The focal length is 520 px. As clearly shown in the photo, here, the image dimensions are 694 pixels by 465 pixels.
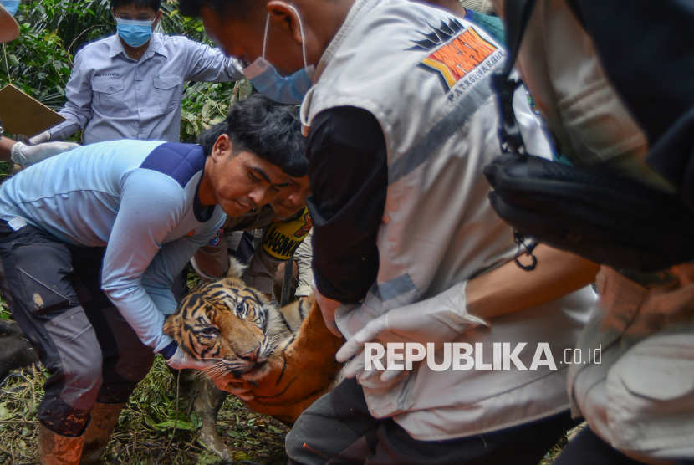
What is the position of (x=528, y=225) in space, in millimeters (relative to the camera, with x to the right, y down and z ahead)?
(342, -13, 971)

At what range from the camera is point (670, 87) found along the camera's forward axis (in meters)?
0.70

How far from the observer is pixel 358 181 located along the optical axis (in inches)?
53.4

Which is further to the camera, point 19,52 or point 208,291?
point 19,52

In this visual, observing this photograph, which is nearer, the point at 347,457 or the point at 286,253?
the point at 347,457

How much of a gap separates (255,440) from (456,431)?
9.26ft

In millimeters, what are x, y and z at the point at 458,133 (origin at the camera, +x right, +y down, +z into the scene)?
(293, -260, 1356)

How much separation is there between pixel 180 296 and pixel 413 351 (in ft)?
9.93

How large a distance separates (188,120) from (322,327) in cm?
374

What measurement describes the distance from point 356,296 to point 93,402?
80.0 inches

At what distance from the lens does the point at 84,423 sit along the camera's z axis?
9.56 feet

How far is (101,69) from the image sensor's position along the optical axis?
4.81 meters

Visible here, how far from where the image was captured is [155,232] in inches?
107

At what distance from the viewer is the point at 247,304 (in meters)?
3.54

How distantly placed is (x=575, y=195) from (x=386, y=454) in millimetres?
1152

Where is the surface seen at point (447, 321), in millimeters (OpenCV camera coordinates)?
(279, 246, 1429)

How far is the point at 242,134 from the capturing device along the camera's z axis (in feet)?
9.33

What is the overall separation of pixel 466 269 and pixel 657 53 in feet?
2.81

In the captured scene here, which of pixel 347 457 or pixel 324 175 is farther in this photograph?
pixel 347 457

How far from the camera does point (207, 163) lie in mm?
2932

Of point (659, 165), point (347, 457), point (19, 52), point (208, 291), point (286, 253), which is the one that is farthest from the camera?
point (19, 52)

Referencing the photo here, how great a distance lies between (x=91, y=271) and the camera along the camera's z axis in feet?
10.9

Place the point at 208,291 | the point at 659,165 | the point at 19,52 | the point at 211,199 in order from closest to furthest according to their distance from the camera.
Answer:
the point at 659,165, the point at 211,199, the point at 208,291, the point at 19,52
